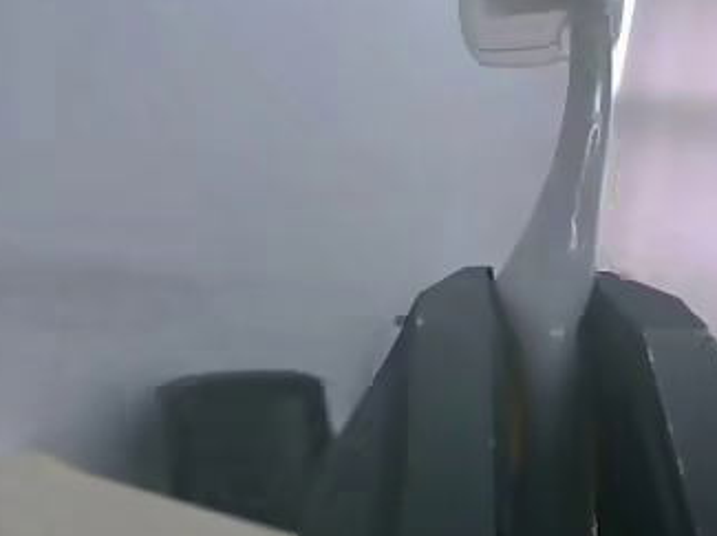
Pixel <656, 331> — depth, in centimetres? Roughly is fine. 8 centimetres
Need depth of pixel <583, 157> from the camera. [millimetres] 100 millimetres
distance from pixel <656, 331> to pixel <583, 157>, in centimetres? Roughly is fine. 3 centimetres
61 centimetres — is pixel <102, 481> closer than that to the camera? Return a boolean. false
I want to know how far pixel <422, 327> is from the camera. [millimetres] 81 millimetres
